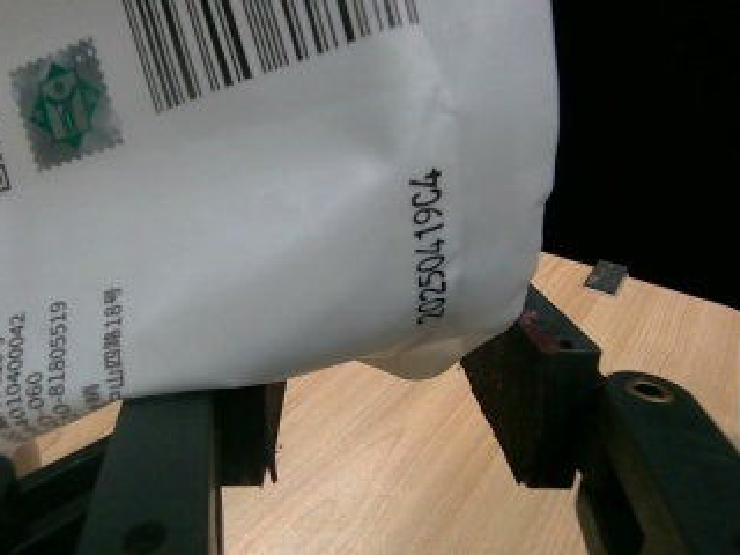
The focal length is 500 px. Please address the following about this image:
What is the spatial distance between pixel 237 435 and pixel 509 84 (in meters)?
0.056

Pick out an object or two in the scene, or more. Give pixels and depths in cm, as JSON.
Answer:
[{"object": "bulging white pouch", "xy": [186, 209], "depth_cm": 5.9}]

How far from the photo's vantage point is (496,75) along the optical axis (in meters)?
0.055

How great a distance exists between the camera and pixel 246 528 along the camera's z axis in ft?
0.637

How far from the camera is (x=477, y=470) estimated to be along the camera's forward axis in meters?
0.227

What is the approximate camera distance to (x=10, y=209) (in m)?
0.064

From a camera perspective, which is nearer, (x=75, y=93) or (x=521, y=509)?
(x=75, y=93)

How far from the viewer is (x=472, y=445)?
0.782 feet

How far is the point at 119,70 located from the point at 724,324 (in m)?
0.379

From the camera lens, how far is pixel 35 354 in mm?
63

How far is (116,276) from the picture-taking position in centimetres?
6.1

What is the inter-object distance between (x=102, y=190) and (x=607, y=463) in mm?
76

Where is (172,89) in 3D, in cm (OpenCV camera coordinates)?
(-2.4, -2.3, 5.8)

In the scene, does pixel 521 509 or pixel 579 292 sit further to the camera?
pixel 579 292

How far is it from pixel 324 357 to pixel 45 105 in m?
0.048

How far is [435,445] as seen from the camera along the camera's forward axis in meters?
0.237

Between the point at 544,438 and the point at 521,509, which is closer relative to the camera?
the point at 544,438

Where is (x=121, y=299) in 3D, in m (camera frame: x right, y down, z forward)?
(-0.031, 0.003, 0.060)
